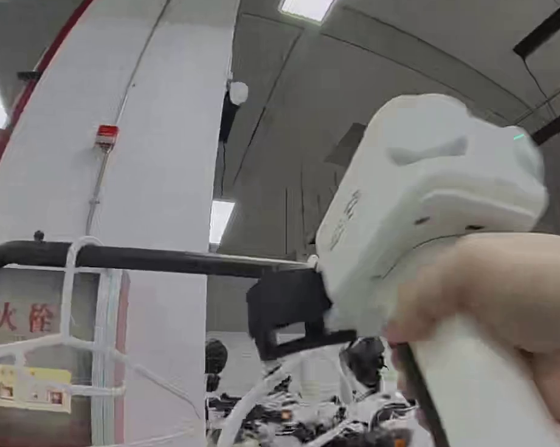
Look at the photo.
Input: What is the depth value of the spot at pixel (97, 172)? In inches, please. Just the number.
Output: 53.2
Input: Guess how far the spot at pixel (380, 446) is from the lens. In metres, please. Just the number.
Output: 0.675
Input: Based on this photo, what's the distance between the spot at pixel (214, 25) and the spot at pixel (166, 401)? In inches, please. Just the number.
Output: 85.0
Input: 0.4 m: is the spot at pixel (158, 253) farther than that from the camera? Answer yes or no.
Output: no
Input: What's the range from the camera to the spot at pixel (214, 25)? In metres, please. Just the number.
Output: 2.051
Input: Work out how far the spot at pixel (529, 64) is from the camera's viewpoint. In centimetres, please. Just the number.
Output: 370.0
